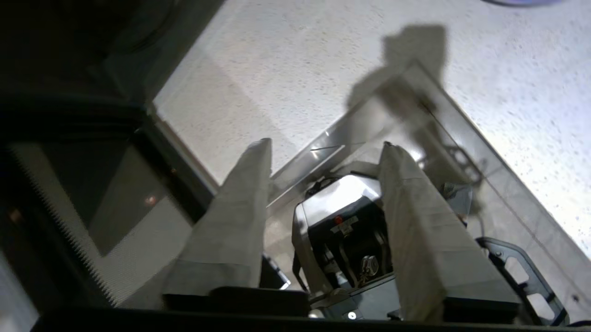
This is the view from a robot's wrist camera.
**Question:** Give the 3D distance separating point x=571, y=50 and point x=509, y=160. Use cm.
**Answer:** 12.4 centimeters

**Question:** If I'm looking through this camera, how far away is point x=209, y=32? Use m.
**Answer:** 0.456 meters

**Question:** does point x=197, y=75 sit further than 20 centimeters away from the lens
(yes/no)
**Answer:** Yes

